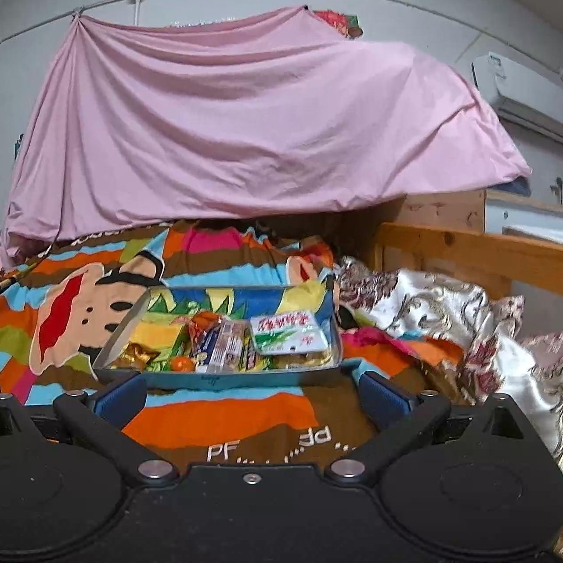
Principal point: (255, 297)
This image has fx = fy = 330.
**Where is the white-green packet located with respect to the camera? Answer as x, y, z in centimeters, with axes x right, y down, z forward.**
(5.0, 5.3, 45.2)

